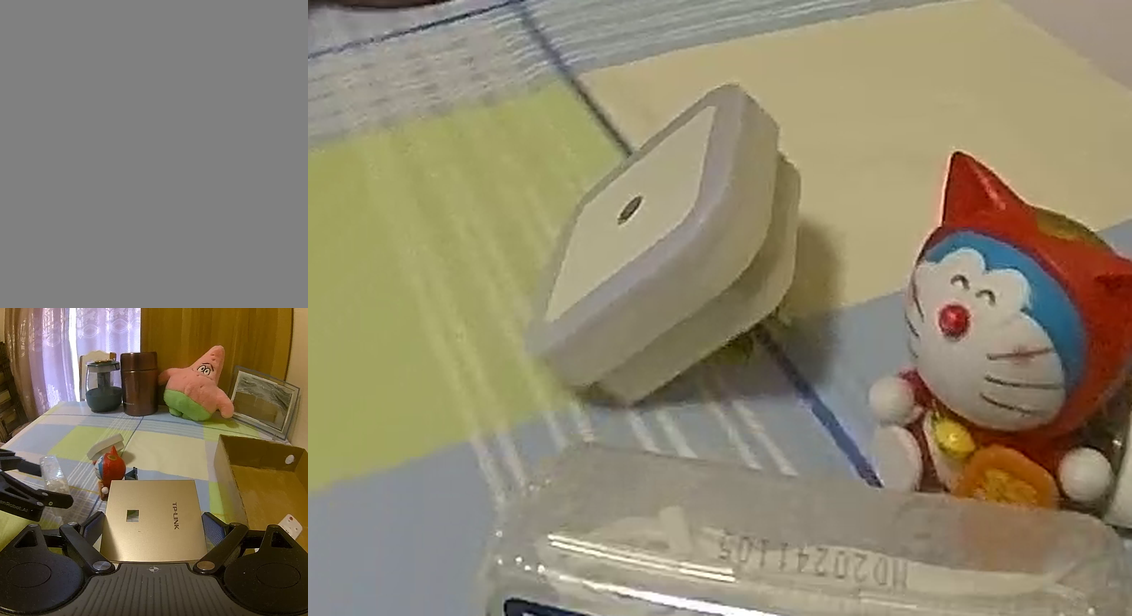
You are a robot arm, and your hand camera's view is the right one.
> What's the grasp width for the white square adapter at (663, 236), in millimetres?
Probably around 70 mm.
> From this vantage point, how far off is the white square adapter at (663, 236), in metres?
0.214 m from the camera.
